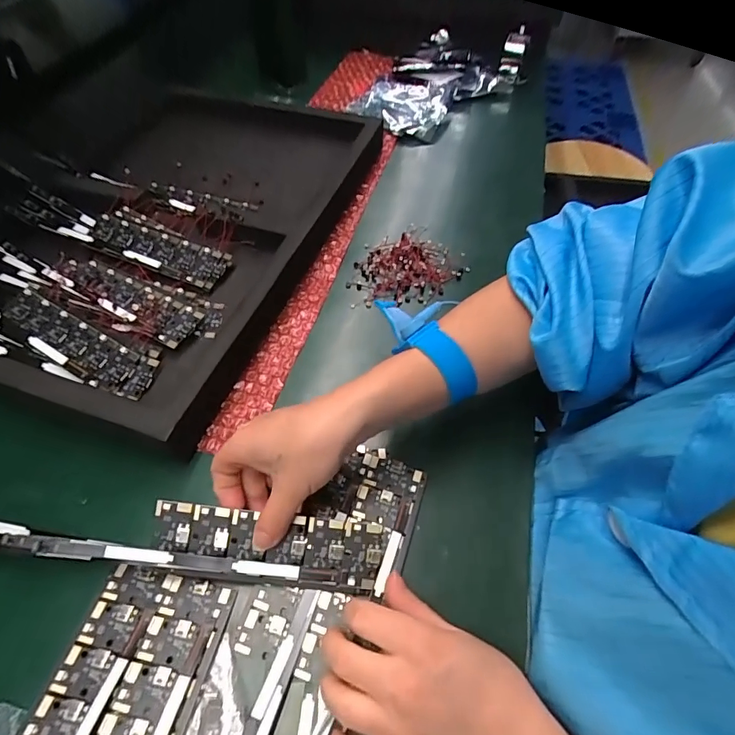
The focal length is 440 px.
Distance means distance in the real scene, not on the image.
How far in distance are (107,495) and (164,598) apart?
0.083m

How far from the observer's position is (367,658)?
0.670 feet

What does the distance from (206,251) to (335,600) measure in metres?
0.296

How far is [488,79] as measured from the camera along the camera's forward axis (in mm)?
652

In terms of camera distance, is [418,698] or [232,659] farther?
[232,659]

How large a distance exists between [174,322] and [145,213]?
14.2cm

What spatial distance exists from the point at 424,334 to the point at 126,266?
0.925ft

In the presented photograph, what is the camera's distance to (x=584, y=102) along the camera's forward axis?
7.746ft

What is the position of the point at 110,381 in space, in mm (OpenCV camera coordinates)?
(-187, 10, 317)

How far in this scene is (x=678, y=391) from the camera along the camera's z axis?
21.0cm

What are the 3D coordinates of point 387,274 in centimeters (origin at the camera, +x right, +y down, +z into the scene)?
(1.8, -8.7, 40.6)

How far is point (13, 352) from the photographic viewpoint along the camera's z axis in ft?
1.108

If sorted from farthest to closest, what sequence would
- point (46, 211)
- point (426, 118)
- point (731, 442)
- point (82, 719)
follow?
point (426, 118), point (46, 211), point (82, 719), point (731, 442)

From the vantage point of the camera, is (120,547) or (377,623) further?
(120,547)

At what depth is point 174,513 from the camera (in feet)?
0.838

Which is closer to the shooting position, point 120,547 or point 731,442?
point 731,442

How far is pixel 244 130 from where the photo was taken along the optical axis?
0.548 meters

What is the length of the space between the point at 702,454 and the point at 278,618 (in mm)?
227

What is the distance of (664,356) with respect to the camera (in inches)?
8.74

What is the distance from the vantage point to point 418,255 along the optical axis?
0.421 meters

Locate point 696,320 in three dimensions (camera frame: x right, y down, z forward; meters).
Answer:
(0.155, -0.022, 0.206)

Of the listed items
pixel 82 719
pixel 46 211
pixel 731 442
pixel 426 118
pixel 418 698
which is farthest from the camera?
pixel 426 118

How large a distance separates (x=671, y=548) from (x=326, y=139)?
1.704 ft
